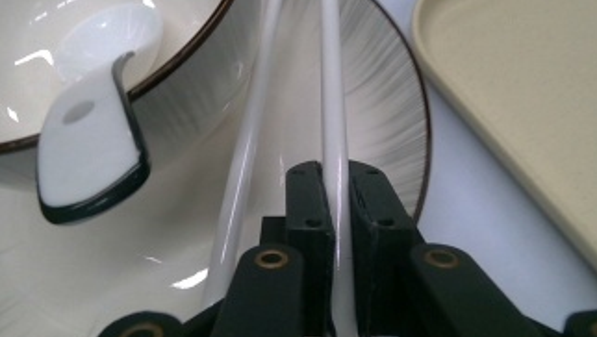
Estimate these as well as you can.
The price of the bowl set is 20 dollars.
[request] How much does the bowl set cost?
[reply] 20 dollars
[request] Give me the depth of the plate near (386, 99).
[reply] Estimated at 0.138 m.
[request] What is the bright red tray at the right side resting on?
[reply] The tray-like item at the right is beige, not bright red, and it rests on a pale surface.
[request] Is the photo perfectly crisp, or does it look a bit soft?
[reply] A bit soft
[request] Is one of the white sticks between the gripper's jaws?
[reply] Yes, it is
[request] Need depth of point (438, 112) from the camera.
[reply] Around 0.157 m.
